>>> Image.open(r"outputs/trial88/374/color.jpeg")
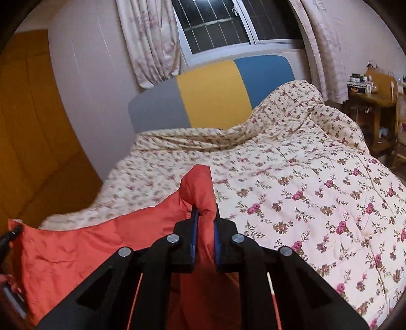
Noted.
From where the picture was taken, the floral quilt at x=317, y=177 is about eleven inches away.
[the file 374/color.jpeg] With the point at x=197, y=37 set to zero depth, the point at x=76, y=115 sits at seven inches.
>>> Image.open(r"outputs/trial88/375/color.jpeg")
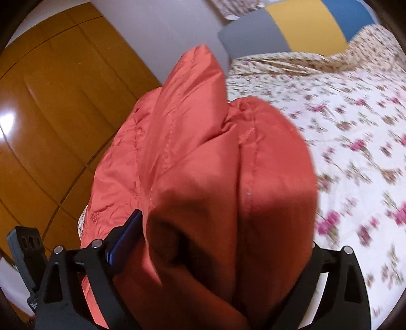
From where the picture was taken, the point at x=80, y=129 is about thirty-seven inches away.
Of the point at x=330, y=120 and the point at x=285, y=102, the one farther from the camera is the point at x=285, y=102.
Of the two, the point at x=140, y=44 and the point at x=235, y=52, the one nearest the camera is the point at x=235, y=52.
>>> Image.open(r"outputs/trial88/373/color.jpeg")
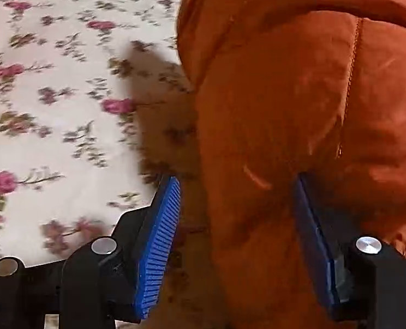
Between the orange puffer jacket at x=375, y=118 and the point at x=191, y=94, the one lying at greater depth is the point at x=191, y=94.
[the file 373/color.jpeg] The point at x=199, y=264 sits seven inches from the camera.
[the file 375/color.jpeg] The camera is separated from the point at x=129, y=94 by fifty inches.
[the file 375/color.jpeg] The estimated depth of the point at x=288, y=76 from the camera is twenty-six inches.
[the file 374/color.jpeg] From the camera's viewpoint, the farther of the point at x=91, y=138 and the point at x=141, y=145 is the point at x=91, y=138.
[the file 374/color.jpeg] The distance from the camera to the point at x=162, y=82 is thirty-five inches.
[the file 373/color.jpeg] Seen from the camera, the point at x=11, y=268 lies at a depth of three inches.
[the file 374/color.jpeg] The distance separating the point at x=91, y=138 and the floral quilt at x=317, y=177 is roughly seventy-two inches.
